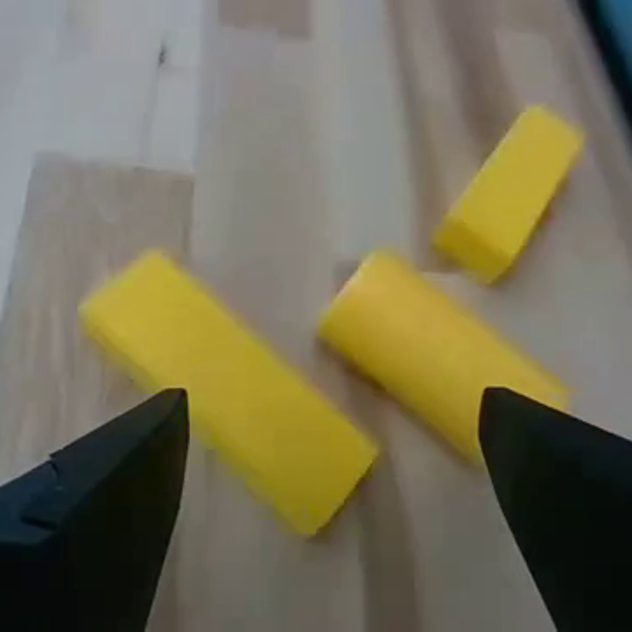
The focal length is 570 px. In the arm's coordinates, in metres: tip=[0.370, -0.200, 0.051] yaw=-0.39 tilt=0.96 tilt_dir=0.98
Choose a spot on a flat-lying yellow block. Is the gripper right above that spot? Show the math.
Flat-lying yellow block: pixel (408, 336)
Going straight down, the gripper lands at: (297, 459)
Gap right in the picture ≈ 0.024 m
Gap up in the picture ≈ 0.028 m
Picture right, in the arm's axes = (cos(yaw), sin(yaw)) = (cos(-0.39), sin(-0.39)) = (0.925, -0.380)
Picture up, in the arm's axes = (-sin(yaw), cos(yaw)) = (0.380, 0.925)
Move = gap right * picture right + gap up * picture up = 0.024 * (0.925, -0.380) + 0.028 * (0.380, 0.925) = (0.033, 0.017) m
Goal = tip + move = (0.370, -0.200) + (0.033, 0.017) = (0.403, -0.183) m
Length of the move = sqrt(0.033^2 + 0.017^2) = 0.037 m
Lined up (within 0.02 m)? 0.037 >= 0.02, so no
